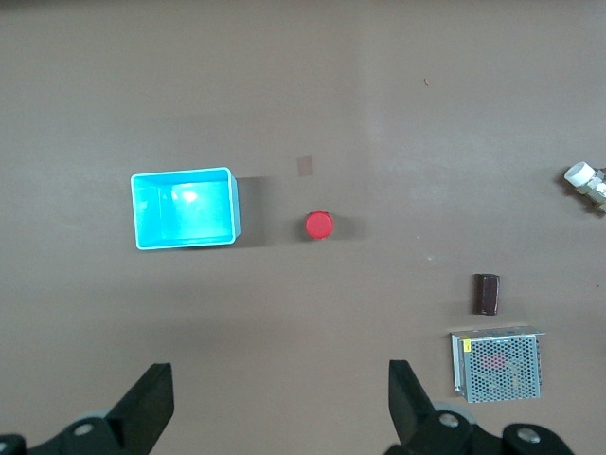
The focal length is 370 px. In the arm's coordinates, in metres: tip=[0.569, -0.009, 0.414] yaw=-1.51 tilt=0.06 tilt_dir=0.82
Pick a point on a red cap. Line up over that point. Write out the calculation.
Red cap: at (318, 223)
Going straight down, the gripper lands at: (311, 258)
Gap right in the image: about 0.014 m
Gap up in the image: about 0.057 m
Image right, in the arm's axes = (cos(yaw), sin(yaw)) = (cos(-1.51), sin(-1.51)) = (0.061, -0.998)
Image up, in the arm's axes = (-sin(yaw), cos(yaw)) = (0.998, 0.061)
Move = gap right * image right + gap up * image up = 0.014 * (0.061, -0.998) + 0.057 * (0.998, 0.061) = (0.058, -0.010) m
Goal = tip + move = (0.569, -0.009) + (0.058, -0.010) = (0.627, -0.019) m
Length of the move = sqrt(0.058^2 + (-0.010)^2) = 0.059 m
Lined up already (within 0.02 m)? 0.059 >= 0.02, so no
